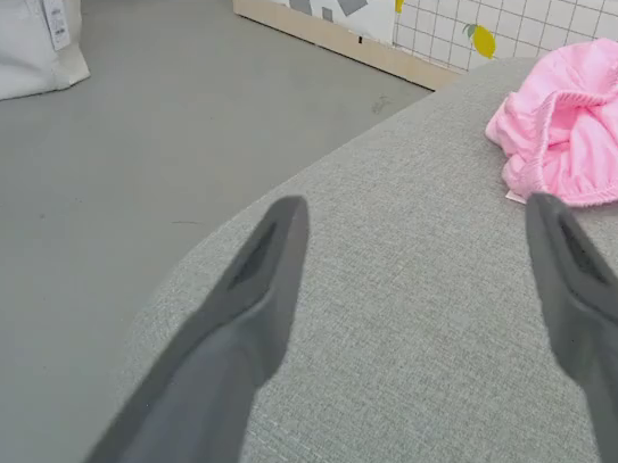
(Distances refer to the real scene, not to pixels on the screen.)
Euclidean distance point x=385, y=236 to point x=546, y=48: 89cm.
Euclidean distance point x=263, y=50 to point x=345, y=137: 48cm.
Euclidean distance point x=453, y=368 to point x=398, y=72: 114cm.
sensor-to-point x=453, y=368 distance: 26cm.
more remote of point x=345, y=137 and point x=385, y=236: Point x=345, y=137.
